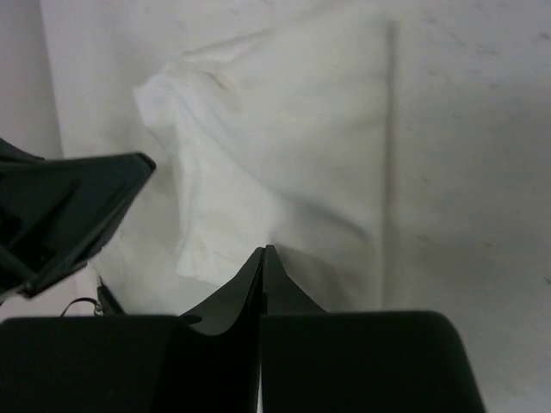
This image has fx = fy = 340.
Query: After a 4 inches push forward along its pointing axis, is the end effector still shy of the white garment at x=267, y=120?
Options: No | Yes
Result: No
Query: Is the robot's tool lined up with the white garment, allowing 1.6 inches of error?
Options: Yes | No
Result: Yes
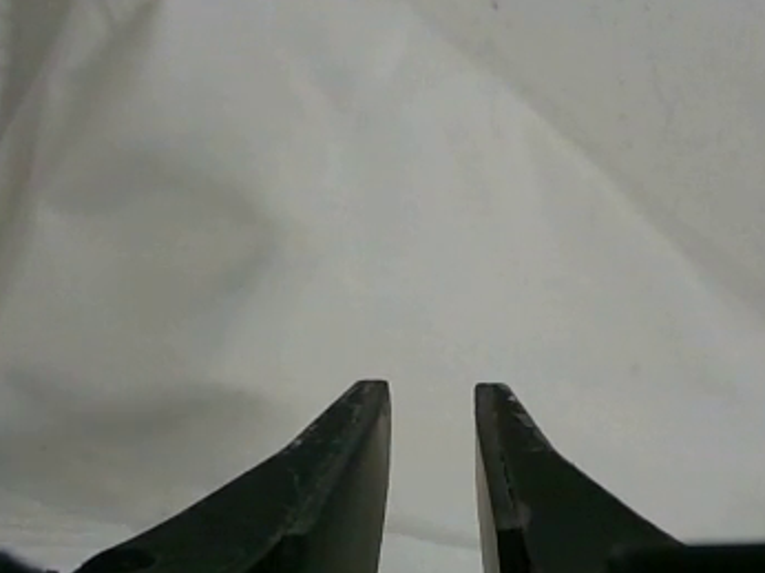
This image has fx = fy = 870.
Query: After a 5 inches push forward along its pointing axis, is the end effector still shy of the white garment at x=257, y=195?
Options: No | Yes
Result: No
Query: Is the robot's tool lined up with the white garment, allowing 1 inch of error?
Options: Yes | No
Result: No
